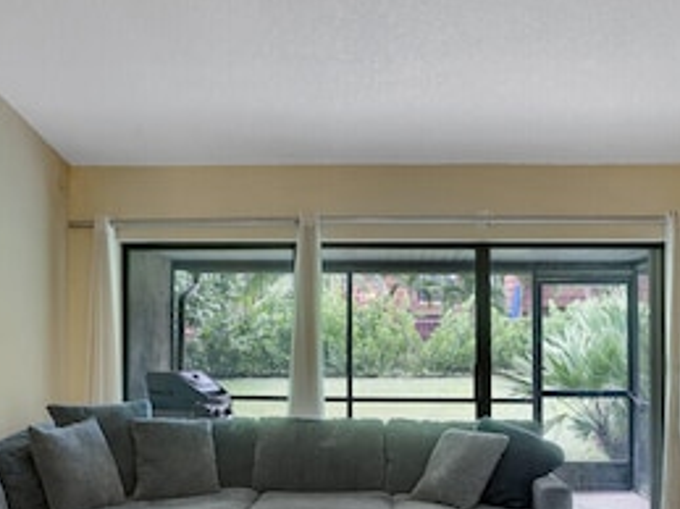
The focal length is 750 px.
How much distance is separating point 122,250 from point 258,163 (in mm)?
1079

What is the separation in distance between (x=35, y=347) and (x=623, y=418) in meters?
3.70

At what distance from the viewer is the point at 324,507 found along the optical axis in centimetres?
357

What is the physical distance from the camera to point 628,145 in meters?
4.48

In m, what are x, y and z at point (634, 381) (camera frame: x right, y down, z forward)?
(1.89, 0.83, 4.74)

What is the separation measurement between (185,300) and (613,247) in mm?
2790

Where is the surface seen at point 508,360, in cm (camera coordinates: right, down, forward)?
(107, 69, 470)

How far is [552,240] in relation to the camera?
4.70m

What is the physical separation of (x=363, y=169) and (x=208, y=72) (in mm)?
1358

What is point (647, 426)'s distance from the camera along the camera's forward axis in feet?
15.3

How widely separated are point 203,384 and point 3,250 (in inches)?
55.9

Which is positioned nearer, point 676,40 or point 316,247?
point 676,40

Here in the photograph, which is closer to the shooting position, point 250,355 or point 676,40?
point 676,40

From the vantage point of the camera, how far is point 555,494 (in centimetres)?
341

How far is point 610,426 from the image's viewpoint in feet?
15.6

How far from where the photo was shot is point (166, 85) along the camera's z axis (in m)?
3.86

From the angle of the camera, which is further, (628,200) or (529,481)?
(628,200)

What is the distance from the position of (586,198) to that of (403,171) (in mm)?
1149

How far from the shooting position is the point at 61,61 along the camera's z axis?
3679mm

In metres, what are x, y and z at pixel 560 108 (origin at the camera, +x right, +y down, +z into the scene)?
(1.17, -0.75, 4.05)

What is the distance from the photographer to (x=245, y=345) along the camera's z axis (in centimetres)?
484
